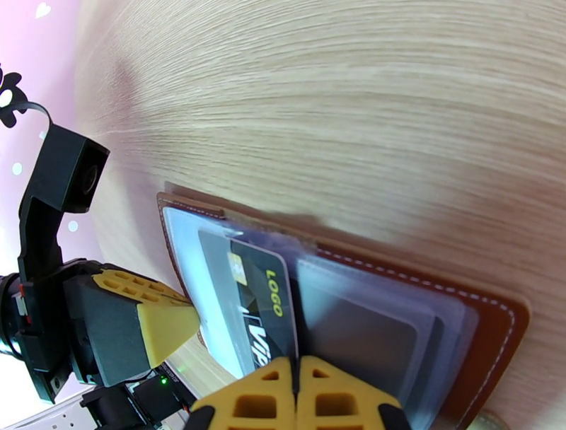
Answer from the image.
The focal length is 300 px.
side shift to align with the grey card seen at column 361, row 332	Right: 0.7 inches
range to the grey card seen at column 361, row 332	3.0 inches
